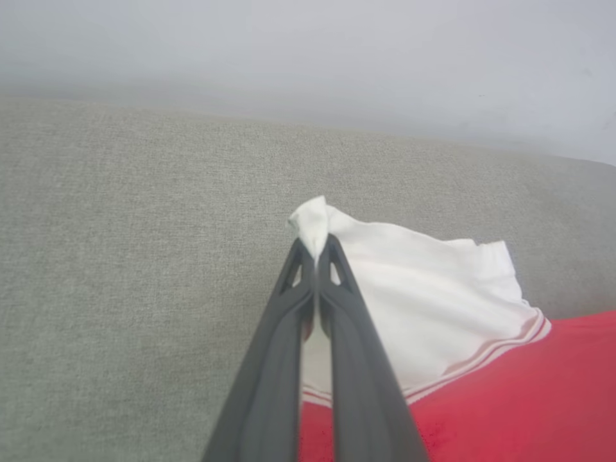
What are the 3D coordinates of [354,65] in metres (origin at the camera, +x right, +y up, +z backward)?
(0.068, 0.243, -0.451)

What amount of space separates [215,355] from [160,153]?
0.183 meters

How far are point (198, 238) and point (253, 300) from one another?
6.6 centimetres

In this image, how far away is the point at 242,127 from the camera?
1.077ft

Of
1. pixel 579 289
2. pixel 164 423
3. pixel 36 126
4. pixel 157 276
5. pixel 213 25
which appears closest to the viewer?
pixel 164 423

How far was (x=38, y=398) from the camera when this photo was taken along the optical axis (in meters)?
0.184

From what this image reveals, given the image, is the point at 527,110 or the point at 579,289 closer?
the point at 579,289

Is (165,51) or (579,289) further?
(165,51)

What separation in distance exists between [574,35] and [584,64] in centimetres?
7.4

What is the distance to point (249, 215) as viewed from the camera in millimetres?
272

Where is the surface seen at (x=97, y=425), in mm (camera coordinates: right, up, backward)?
(-118, -109, -183)

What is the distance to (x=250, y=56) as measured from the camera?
432 millimetres

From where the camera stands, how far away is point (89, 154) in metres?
0.272

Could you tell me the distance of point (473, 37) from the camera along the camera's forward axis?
422mm

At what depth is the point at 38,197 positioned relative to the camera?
243mm

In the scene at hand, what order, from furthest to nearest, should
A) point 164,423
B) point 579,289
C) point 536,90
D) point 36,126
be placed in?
point 536,90, point 579,289, point 36,126, point 164,423

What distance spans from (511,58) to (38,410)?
0.654m

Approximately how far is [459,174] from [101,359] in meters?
0.377

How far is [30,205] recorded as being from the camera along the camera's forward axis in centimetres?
23.8

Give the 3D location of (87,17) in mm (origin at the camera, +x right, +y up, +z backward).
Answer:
(-266, 258, -378)

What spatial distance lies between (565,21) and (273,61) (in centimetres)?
42.6

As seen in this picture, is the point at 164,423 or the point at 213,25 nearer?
the point at 164,423

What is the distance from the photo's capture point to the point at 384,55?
439 millimetres
